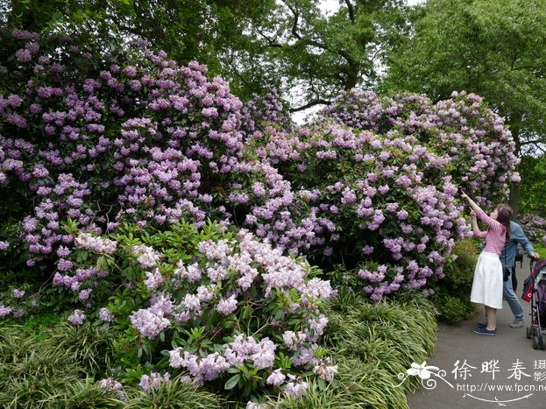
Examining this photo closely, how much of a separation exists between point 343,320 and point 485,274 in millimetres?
2309

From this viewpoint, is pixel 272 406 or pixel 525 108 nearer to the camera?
pixel 272 406

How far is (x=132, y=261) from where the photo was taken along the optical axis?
3.60m

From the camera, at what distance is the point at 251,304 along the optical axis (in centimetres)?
328

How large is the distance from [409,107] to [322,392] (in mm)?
7896

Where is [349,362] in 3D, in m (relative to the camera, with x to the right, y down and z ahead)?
(0.73, 1.51, 3.93)

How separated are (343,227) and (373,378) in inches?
99.4

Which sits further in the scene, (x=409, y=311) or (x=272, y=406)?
(x=409, y=311)

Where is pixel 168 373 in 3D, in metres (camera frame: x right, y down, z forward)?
(-0.76, 1.23, 2.98)

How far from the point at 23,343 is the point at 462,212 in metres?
6.24

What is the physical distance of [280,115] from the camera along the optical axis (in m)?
10.8

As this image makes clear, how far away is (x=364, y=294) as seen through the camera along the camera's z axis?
548cm

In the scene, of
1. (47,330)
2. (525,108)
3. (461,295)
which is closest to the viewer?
(47,330)

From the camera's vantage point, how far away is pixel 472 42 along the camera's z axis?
39.7 ft

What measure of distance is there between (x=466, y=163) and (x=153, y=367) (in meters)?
7.02

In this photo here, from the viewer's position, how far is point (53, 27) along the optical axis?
469cm

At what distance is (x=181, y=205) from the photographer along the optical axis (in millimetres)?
5017

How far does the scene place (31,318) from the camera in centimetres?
425

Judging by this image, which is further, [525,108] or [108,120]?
[525,108]

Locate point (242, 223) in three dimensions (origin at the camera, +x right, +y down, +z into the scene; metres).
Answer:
(-0.43, 0.27, 5.81)

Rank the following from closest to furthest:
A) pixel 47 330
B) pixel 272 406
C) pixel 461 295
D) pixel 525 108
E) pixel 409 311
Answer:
1. pixel 272 406
2. pixel 47 330
3. pixel 409 311
4. pixel 461 295
5. pixel 525 108

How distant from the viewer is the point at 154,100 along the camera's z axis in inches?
229

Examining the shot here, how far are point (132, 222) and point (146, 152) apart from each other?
112 centimetres
